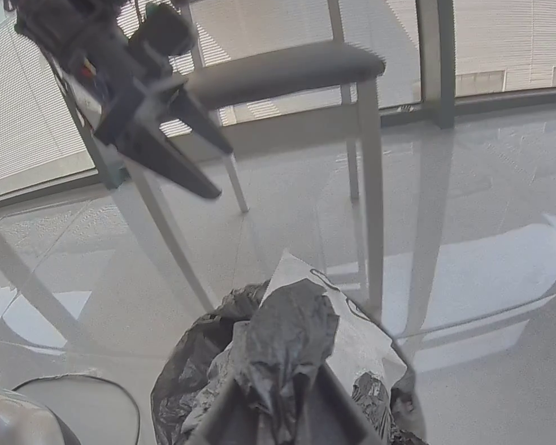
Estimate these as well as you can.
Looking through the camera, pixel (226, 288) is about 23.7 inches away.
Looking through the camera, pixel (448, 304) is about 16.5 inches away.
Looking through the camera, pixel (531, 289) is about 14.7 inches away.
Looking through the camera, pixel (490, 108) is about 30.9 inches away.
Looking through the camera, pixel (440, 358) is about 14.3 inches away.
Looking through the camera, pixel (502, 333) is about 13.8 inches away.
